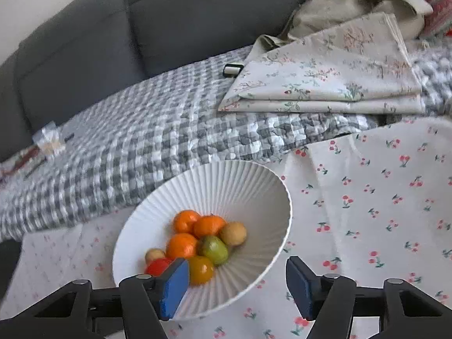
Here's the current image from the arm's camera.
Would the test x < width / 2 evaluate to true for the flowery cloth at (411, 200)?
no
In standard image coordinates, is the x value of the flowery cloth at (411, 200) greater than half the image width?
yes
